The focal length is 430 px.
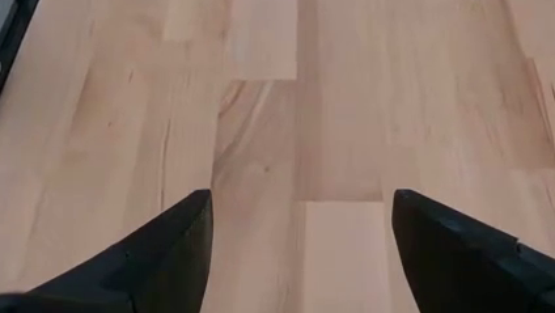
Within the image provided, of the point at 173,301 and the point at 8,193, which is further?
the point at 8,193

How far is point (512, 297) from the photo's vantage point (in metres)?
0.065

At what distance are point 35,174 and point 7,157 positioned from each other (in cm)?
2.5

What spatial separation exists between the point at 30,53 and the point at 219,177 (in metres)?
0.169

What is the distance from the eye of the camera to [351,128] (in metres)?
0.241

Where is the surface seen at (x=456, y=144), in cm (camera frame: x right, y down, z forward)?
(9.8, -0.7, 23.3)

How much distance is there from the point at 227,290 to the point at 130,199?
74 mm

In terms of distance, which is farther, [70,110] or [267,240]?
[70,110]

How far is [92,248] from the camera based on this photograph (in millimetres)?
220

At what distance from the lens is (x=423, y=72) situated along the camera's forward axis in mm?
255

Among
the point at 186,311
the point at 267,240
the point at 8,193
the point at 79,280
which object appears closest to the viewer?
the point at 79,280

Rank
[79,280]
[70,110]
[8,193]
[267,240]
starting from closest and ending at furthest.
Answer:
[79,280] < [267,240] < [8,193] < [70,110]

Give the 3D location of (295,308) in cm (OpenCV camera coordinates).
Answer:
(0.8, 7.1, 20.2)

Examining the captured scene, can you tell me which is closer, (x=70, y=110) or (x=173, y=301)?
(x=173, y=301)

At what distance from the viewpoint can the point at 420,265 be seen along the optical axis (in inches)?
3.67

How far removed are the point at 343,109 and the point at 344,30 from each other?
0.198 ft

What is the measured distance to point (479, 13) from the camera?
0.271 meters

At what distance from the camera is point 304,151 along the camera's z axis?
237 millimetres

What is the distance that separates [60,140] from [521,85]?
0.902ft

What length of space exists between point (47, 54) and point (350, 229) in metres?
0.231

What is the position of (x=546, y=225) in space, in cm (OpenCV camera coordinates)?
(13.2, 3.4, 21.1)

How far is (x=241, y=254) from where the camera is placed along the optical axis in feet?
0.703

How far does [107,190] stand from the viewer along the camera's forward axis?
23.5 centimetres
